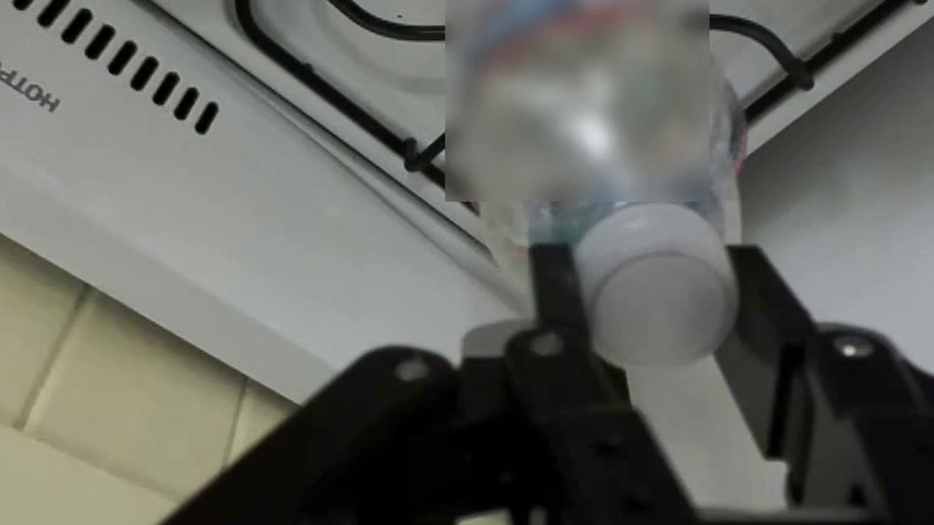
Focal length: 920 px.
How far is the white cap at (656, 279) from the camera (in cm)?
15.7
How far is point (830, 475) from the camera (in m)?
0.112
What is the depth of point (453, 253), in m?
0.505
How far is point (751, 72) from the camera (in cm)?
46.2
